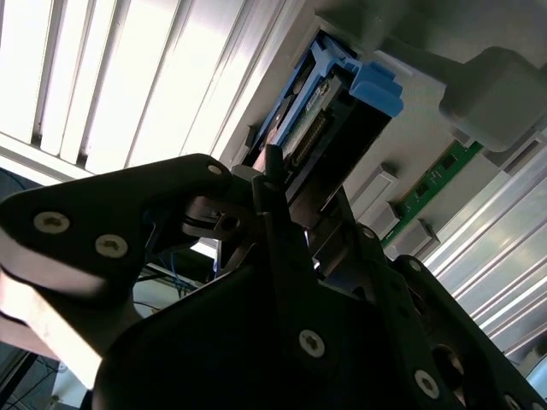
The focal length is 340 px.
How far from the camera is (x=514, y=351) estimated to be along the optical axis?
1.321ft

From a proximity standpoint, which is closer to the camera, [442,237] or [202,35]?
[202,35]

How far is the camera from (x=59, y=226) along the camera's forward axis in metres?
0.068

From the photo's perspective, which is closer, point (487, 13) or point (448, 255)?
point (487, 13)

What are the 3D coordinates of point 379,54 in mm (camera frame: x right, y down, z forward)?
(75, -105, 237)

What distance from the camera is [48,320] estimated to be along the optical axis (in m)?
0.065

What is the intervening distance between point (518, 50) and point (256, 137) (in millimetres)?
193

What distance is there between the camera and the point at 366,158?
277 mm

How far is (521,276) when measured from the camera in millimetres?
344

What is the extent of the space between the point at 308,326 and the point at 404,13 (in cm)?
23.2

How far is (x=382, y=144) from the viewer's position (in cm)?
27.0

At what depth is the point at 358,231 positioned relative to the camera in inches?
4.85

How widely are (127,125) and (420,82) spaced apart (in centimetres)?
23.3

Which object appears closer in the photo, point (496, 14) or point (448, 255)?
point (496, 14)

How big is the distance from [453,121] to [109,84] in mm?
247

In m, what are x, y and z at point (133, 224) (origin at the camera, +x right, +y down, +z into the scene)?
(-0.032, 0.005, 0.076)

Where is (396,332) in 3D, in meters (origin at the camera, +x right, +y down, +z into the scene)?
(0.029, 0.030, 0.078)

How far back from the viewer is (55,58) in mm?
256

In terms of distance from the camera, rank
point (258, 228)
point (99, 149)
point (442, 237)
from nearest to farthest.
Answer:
1. point (258, 228)
2. point (99, 149)
3. point (442, 237)

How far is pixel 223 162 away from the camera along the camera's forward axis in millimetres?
289

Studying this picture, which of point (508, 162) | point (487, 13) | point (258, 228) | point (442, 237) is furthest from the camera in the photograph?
point (442, 237)

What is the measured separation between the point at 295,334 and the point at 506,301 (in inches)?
15.60

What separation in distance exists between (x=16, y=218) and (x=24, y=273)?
0.036 ft
